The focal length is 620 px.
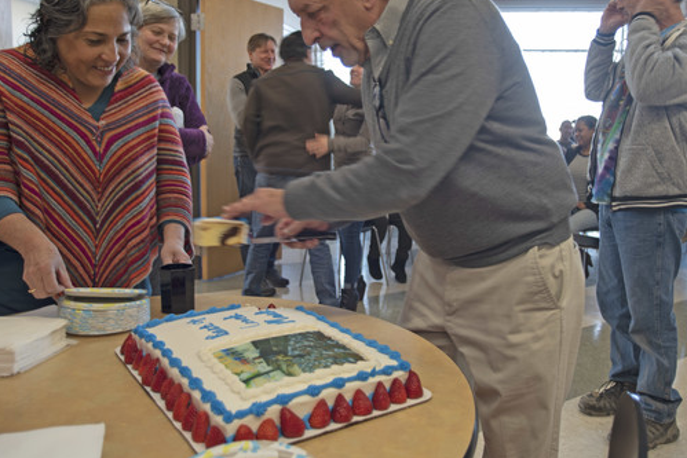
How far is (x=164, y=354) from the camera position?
3.13 feet

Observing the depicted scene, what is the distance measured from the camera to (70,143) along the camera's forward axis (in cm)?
128

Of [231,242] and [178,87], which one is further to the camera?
[178,87]

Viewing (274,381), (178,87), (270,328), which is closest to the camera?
(274,381)

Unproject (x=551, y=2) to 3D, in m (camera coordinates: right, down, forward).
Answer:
(3.45, -3.76, 9.82)

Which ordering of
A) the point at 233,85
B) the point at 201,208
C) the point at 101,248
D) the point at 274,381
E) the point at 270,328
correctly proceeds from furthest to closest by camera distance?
the point at 201,208 > the point at 233,85 > the point at 101,248 > the point at 270,328 > the point at 274,381

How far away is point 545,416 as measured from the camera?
1.13 meters

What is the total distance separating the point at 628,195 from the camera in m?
1.93

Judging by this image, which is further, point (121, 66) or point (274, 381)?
point (121, 66)

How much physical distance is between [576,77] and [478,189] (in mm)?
10148

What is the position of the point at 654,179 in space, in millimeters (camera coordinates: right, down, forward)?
(981, -157, 1878)

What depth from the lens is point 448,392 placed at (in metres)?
0.90

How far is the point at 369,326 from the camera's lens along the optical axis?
1208 millimetres

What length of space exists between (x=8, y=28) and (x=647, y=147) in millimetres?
2626

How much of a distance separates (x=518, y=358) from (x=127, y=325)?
0.72 m

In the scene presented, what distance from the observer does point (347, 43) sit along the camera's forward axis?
3.85 ft

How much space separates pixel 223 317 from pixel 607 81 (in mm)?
1758

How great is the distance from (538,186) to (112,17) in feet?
3.08

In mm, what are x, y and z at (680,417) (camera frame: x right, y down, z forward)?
(1294, 721, 2324)

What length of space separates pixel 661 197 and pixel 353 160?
1.59 metres

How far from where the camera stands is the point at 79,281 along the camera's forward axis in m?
1.32

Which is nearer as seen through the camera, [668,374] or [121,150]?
[121,150]

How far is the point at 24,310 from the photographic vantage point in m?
1.30
